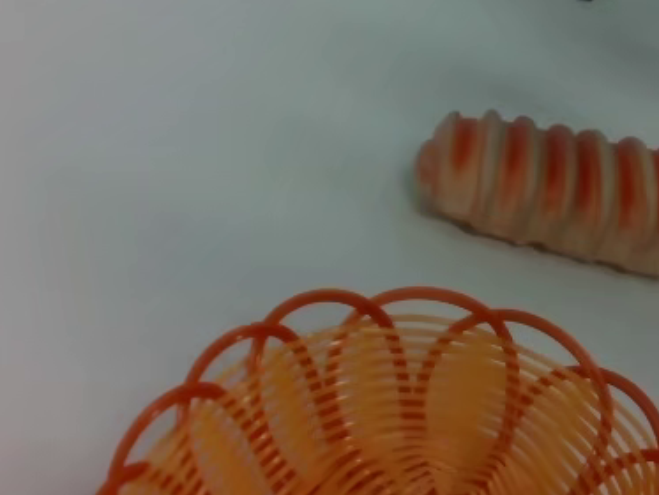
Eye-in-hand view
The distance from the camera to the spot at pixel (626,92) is 55.6 centimetres.
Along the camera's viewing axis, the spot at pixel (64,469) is 29.1 centimetres out.
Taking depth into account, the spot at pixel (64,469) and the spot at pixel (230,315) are 8.0 centimetres apart.
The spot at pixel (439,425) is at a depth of 30.4 centimetres.
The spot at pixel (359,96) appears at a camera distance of 48.8 centimetres.
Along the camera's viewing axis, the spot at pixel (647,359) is 38.1 centimetres out.
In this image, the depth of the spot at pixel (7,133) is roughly 40.5 centimetres.
